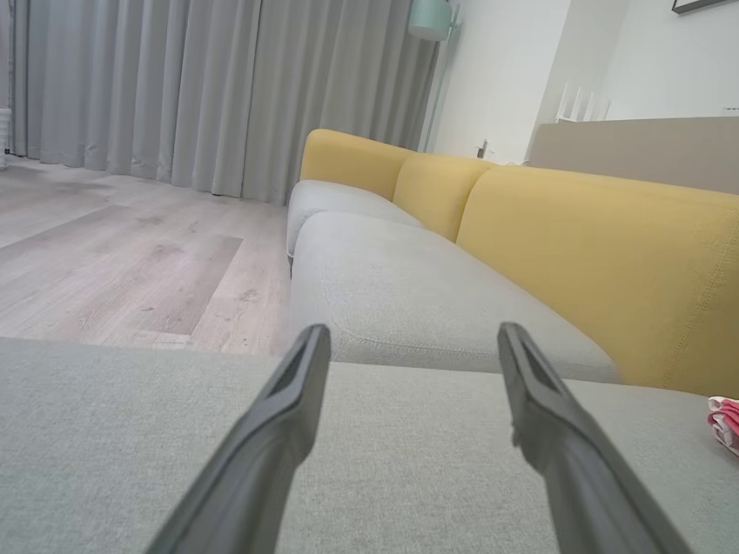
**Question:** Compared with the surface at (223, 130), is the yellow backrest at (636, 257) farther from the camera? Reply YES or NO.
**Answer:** NO

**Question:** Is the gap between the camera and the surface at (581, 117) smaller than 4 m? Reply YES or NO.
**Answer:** YES

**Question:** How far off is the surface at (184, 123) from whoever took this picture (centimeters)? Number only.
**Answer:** 333.6

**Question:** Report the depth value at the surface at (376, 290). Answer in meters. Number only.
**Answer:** 0.753

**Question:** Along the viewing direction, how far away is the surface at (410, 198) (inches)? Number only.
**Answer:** 93.5

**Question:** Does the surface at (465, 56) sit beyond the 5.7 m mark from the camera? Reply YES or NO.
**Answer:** NO

